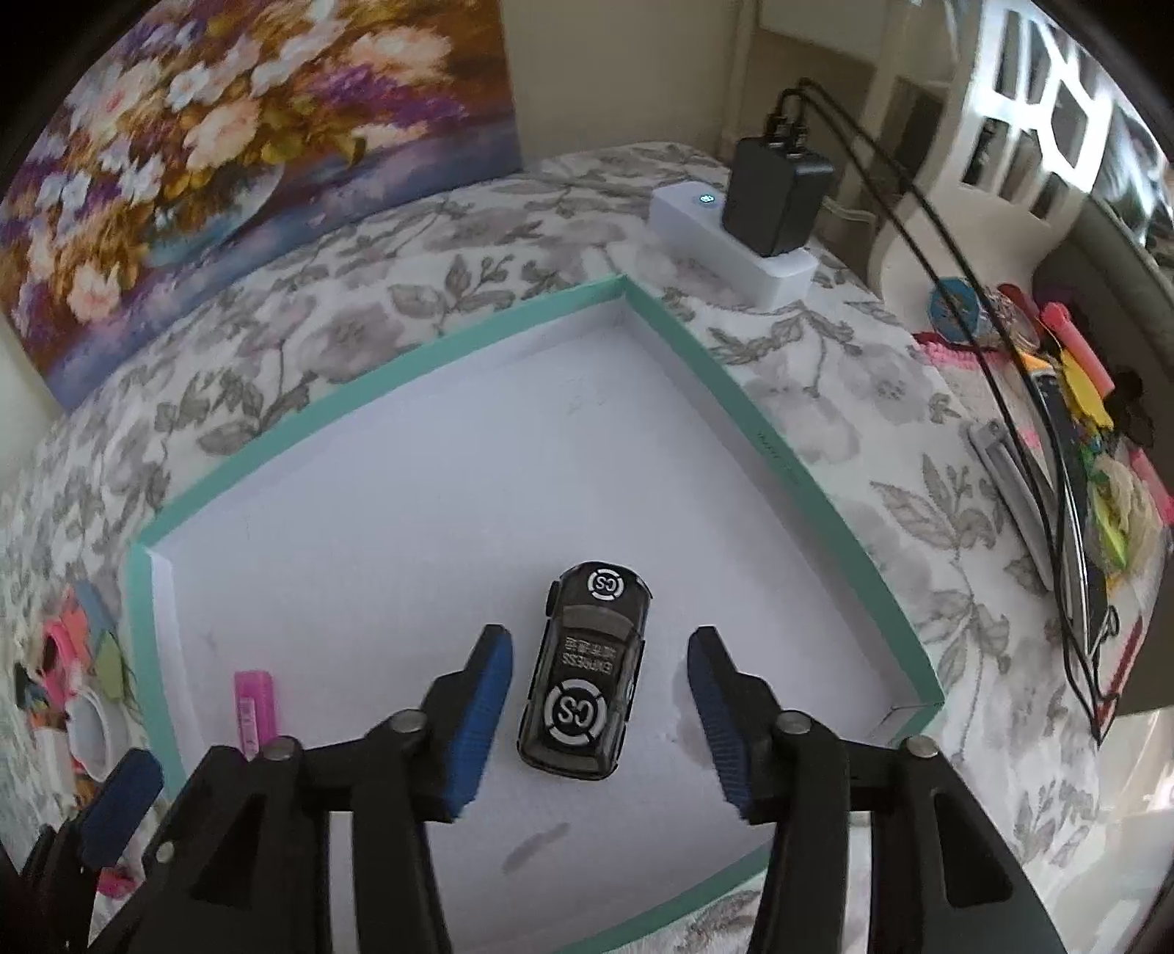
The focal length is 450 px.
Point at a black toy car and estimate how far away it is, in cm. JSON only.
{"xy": [585, 672], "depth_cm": 12.5}
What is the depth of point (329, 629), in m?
0.156
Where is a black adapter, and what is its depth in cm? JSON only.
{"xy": [775, 195], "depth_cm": 17.6}
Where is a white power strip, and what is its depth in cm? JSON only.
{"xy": [731, 260], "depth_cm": 22.8}
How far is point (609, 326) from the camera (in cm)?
21.5
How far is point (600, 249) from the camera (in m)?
0.253
